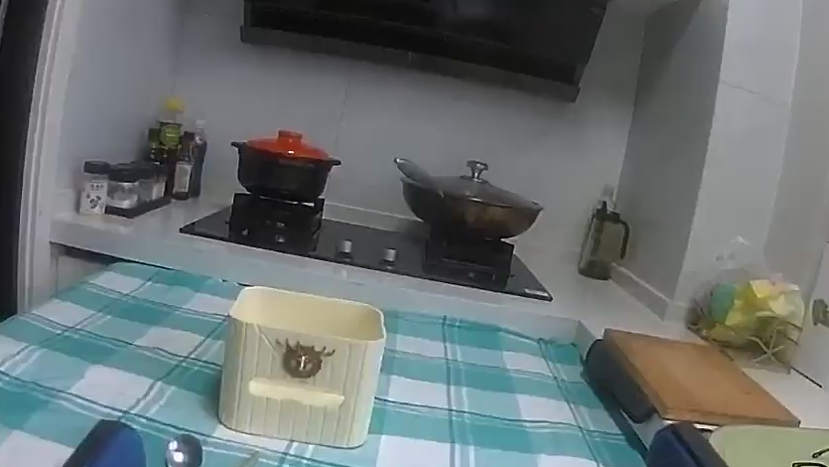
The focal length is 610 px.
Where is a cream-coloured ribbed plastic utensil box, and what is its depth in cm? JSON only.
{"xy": [302, 364], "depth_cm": 57.6}
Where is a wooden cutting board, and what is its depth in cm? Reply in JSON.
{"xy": [688, 378], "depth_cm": 75.5}
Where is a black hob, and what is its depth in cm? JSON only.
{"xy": [268, 225], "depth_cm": 128.7}
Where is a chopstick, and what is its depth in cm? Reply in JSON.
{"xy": [252, 458], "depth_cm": 54.0}
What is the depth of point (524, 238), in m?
1.608
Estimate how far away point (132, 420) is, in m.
0.558
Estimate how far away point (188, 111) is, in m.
1.561
